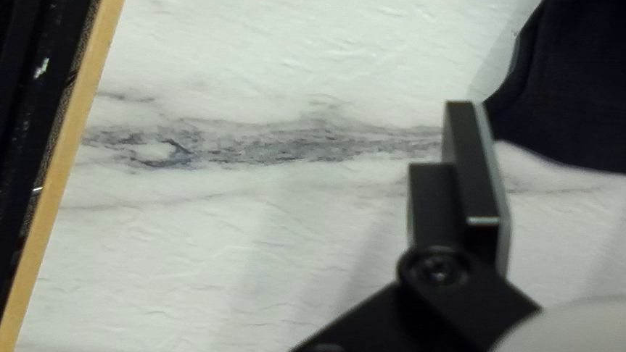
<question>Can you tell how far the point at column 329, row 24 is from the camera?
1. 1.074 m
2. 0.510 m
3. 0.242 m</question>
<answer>3</answer>
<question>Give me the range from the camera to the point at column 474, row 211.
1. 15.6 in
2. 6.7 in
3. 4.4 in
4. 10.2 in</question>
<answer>3</answer>
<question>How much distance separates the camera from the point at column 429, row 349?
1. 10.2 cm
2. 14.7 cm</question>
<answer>1</answer>
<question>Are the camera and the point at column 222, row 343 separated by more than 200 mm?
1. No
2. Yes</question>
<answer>2</answer>
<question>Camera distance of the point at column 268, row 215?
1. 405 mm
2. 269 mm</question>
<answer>2</answer>
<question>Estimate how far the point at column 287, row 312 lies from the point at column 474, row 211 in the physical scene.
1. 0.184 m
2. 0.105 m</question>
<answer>1</answer>
